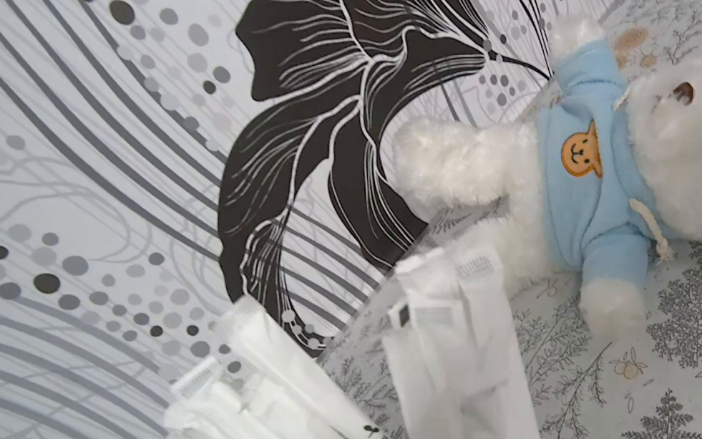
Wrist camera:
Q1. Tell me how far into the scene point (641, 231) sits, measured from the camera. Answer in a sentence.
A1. From the look of it, point (641, 231) is 29.2 centimeters from the camera.

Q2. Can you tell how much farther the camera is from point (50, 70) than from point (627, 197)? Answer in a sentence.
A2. Point (50, 70) sits deeper in the scene than point (627, 197), by 12.8 centimeters.

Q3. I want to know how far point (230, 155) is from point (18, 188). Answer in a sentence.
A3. A straight line from point (230, 155) to point (18, 188) would be 14.2 centimeters long.

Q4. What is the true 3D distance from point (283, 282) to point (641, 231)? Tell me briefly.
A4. The distance from point (283, 282) to point (641, 231) is 34.7 centimeters.

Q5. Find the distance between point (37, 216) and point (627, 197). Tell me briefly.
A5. The Euclidean distance from point (37, 216) to point (627, 197) measures 43.0 centimeters.

